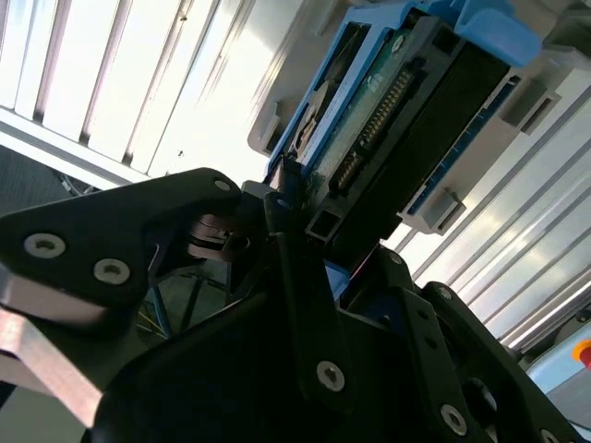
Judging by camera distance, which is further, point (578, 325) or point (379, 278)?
point (578, 325)

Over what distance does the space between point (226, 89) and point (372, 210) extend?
234 mm

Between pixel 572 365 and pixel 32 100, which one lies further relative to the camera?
pixel 572 365

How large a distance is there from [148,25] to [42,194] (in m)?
1.26

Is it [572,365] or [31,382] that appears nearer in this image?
[31,382]

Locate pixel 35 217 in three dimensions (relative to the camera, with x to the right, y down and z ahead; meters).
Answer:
(-0.052, 0.000, 0.073)

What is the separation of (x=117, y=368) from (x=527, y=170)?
0.38 m

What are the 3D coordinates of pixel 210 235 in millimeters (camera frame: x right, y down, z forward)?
(-26, 5, 113)

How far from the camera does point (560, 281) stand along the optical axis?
411 mm

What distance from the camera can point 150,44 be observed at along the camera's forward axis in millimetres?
288

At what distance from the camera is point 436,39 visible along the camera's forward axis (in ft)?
0.30

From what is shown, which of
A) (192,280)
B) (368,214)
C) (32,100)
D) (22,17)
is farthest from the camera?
(192,280)

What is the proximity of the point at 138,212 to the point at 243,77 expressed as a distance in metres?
0.24

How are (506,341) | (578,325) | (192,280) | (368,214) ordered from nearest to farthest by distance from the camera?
(368,214) < (578,325) < (506,341) < (192,280)

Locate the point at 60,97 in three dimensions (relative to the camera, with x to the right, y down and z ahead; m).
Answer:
(-0.199, -0.104, 0.308)

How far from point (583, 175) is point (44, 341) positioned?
0.43m

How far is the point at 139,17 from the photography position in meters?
0.28

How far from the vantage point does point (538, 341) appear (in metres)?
0.45

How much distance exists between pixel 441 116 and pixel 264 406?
8.4 centimetres

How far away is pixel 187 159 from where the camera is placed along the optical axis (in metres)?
0.34

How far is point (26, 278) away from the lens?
6.2cm

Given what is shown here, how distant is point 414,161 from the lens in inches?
4.15

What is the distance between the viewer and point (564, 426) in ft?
0.29
